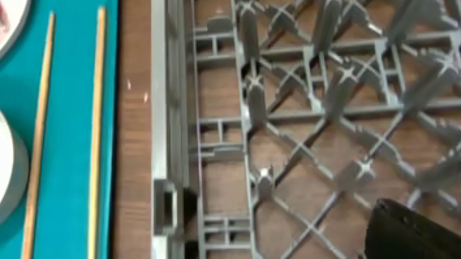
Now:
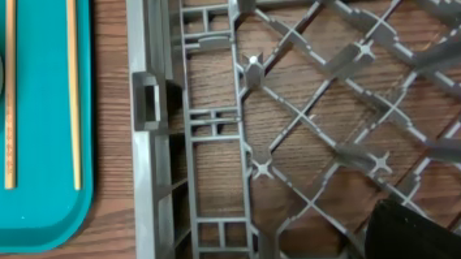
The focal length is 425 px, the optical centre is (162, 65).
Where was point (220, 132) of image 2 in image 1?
[233, 240]
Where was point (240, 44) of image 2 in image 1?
[252, 155]
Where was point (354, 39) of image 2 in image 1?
[358, 156]
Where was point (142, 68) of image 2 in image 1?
[163, 175]
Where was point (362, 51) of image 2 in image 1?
[363, 169]
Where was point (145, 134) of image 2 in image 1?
[163, 239]
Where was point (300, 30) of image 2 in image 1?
[308, 144]
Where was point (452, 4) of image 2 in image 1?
[447, 126]
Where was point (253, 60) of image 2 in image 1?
[264, 173]
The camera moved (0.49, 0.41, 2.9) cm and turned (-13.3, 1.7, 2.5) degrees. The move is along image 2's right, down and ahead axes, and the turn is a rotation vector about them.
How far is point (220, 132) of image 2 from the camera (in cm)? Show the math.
Match in image 1: (233, 240)
Lens distortion: small
Without the rotation = (233, 240) rotated by (13.3, -1.7, -2.5) degrees = (221, 130)
Shift in y = 130 - 132 = -2 px, too small to triangulate
Estimated depth ≈ 29.0 cm
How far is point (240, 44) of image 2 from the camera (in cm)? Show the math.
Match in image 1: (252, 155)
Lens distortion: small
Without the rotation = (252, 155) rotated by (13.3, -1.7, -2.5) degrees = (239, 51)
Shift in y = 51 - 44 = 7 px, too small to triangulate
Estimated depth ≈ 29.6 cm
